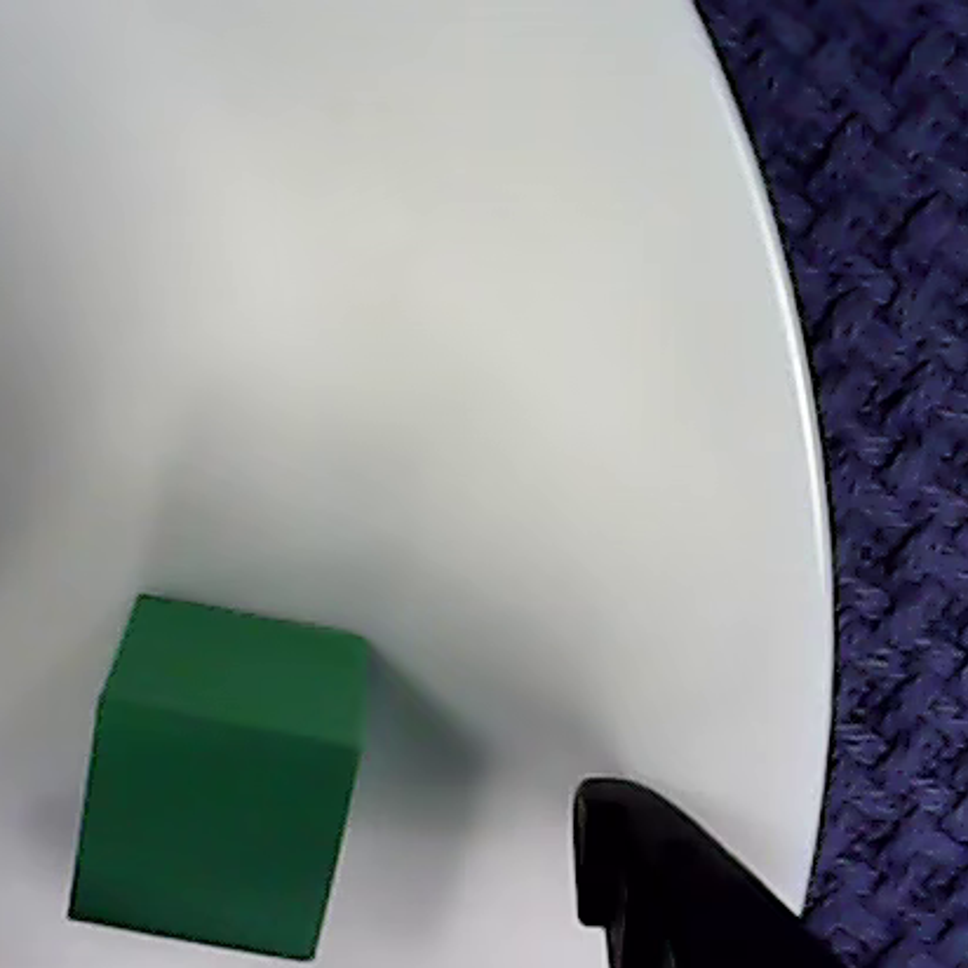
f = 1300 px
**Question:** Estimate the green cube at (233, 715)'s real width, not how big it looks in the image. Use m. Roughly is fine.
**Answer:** ~0.02 metres

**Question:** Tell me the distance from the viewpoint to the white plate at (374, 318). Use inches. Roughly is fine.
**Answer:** ~4 inches

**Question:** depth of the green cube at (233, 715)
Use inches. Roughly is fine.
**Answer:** ~4 inches

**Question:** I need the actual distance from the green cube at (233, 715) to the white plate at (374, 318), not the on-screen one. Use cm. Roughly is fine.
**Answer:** ~3 centimetres

